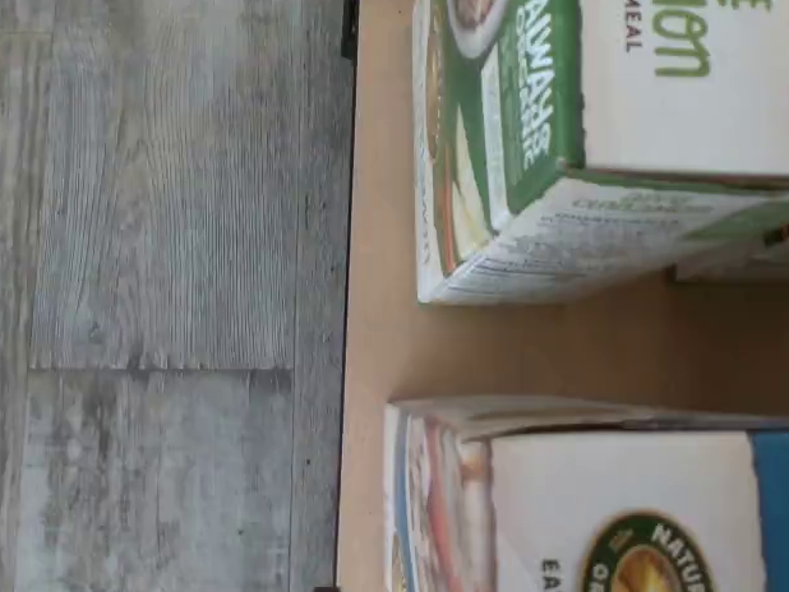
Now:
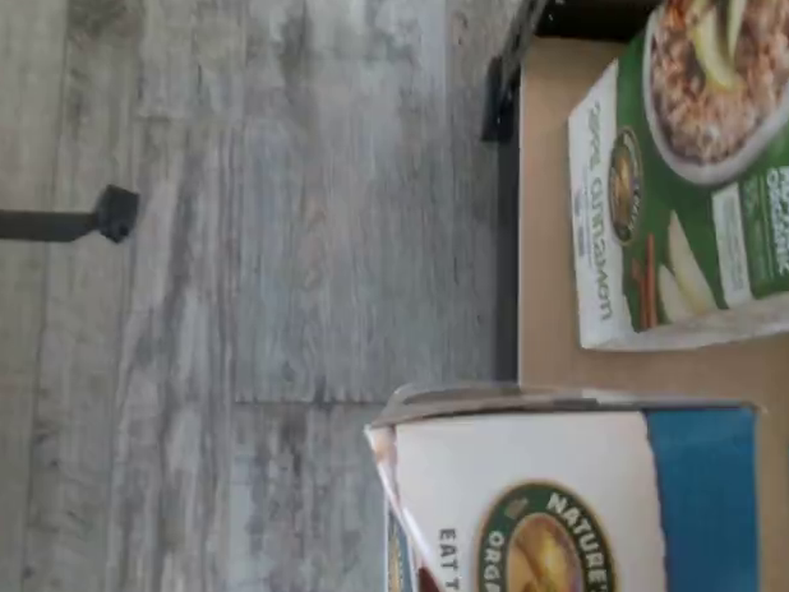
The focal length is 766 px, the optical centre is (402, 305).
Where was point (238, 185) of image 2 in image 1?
[43, 107]
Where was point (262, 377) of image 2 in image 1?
[64, 337]
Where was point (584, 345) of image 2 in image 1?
[420, 299]
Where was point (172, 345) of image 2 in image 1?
out of view
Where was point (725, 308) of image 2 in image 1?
[495, 232]
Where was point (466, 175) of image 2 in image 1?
[323, 99]
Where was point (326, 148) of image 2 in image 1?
[152, 64]
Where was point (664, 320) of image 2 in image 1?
[458, 258]
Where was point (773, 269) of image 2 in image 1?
[520, 163]
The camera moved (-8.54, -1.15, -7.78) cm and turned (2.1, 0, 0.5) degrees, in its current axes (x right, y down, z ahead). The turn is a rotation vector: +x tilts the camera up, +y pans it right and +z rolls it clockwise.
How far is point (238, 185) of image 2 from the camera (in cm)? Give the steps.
Match in image 1: (43, 107)
Lens distortion: small
Without the rotation = (43, 107) rotated by (-2.1, 0, -0.5) degrees = (45, 140)
Disparity in x = 45 - 238 = -193 px
Pixels from centre = 45 - 402 = -357 px
Depth = (focal length * move right - pixels from centre * move ahead) / disparity = (766 * (-8.54) - (-357) * (-7.78)) / (-193) = (-6541.64 - 2777.46) / (-193) = -9319.1 / (-193) = 48.3 cm
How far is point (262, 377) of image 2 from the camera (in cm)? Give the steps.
Match in image 1: (64, 337)
Lens distortion: small
Without the rotation = (64, 337) rotated by (-2.1, 0, -0.5) degrees = (64, 368)
Disparity in x = 64 - 262 = -198 px
Pixels from centre = 64 - 402 = -338 px
Depth = (focal length * move right - pixels from centre * move ahead) / disparity = (766 * (-8.54) - (-338) * (-7.78)) / (-198) = (-6541.64 - 2629.64) / (-198) = -9171.28 / (-198) = 46.3 cm
